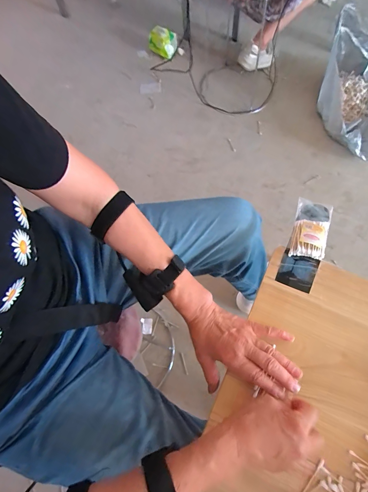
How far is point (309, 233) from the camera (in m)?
0.461
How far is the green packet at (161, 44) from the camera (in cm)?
131.6
